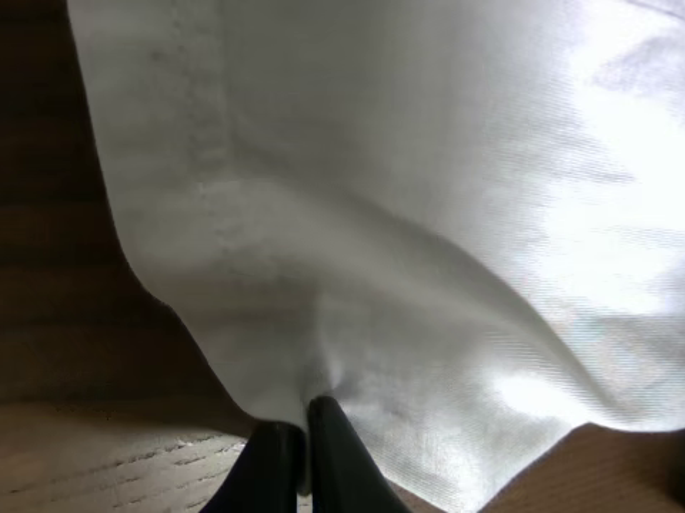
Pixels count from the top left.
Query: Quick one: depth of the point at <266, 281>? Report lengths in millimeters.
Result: Maybe 79 mm.
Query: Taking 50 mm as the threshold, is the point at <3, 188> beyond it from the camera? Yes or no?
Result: Yes
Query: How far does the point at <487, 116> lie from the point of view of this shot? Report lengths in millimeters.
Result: About 82 mm from the camera.
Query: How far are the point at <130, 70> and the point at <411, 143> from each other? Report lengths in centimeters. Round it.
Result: The distance is about 5 cm.
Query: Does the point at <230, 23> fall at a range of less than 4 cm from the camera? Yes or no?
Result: No
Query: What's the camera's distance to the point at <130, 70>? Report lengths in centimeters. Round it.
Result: Roughly 6 cm from the viewpoint.
